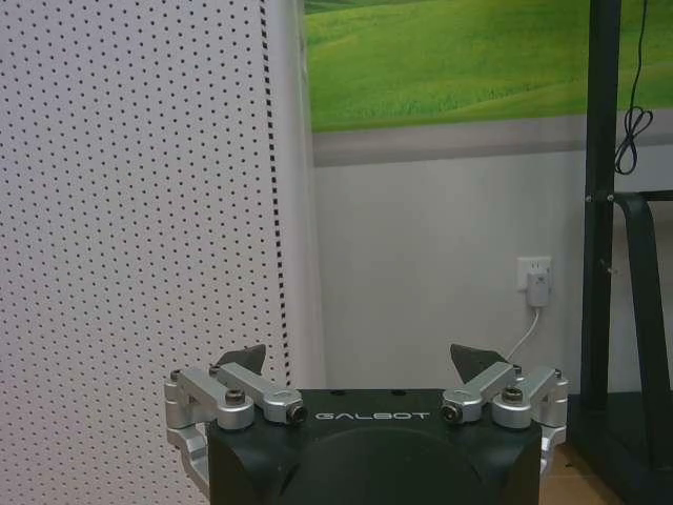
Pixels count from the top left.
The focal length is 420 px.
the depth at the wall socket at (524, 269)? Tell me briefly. Roughly 1.035 m.
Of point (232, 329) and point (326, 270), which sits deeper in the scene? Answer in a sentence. Point (326, 270) lies farther out.
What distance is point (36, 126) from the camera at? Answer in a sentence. The depth is 0.531 m.
